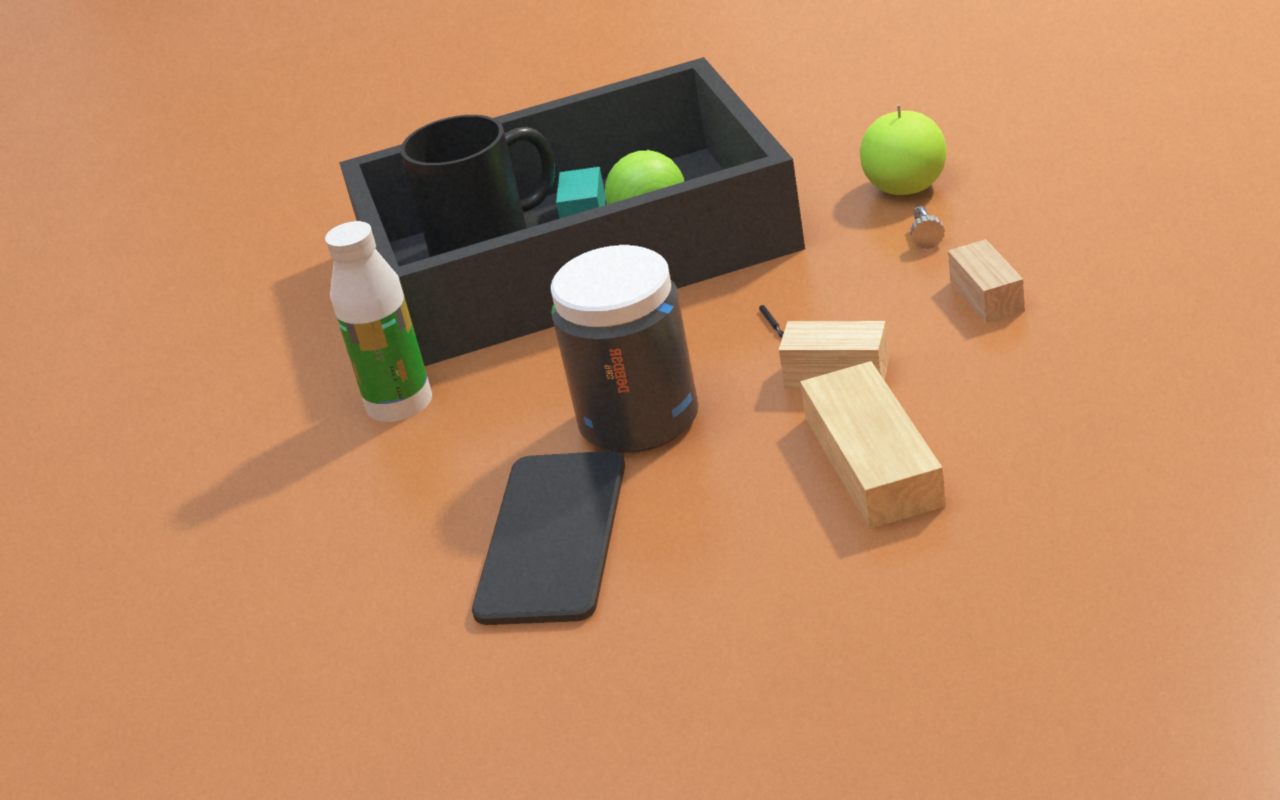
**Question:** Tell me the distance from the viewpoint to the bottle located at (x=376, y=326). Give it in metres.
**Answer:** 1.176 metres

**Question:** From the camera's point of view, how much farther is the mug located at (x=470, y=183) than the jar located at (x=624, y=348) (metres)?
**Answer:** 0.214 metres

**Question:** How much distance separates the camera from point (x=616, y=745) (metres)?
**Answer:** 0.940 metres

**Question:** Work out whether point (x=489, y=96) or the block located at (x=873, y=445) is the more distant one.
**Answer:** point (x=489, y=96)

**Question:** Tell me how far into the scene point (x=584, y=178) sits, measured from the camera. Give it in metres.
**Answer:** 1.392 metres

